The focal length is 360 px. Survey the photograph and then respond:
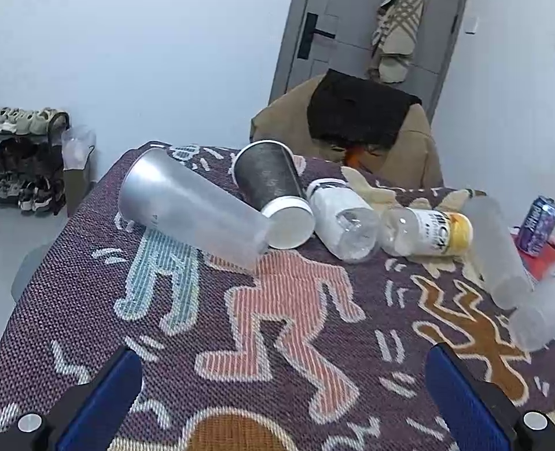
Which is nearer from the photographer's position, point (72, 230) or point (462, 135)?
point (72, 230)

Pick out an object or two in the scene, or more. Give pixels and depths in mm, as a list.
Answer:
- blurred cup (545, 312): 305 mm

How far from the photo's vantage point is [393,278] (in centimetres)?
40.0

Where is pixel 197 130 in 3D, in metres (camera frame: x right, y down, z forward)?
(-0.408, -0.486, 1.739)

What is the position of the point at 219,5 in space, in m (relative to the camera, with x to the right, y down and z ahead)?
(-0.273, -1.042, 1.434)

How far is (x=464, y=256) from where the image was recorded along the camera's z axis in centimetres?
47.6

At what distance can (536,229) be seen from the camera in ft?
1.801

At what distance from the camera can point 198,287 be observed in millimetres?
320

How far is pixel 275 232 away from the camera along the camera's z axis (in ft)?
1.279

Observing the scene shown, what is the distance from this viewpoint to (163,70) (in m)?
1.564

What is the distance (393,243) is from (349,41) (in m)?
1.491

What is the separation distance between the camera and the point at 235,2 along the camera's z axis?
4.710ft

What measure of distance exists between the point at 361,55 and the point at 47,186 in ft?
5.683

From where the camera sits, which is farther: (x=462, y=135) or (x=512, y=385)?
(x=462, y=135)

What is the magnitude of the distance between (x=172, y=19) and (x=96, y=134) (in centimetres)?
70.9

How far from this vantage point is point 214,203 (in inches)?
13.63

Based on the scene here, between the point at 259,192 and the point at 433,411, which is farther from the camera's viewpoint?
the point at 259,192

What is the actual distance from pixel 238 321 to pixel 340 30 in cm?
165.9
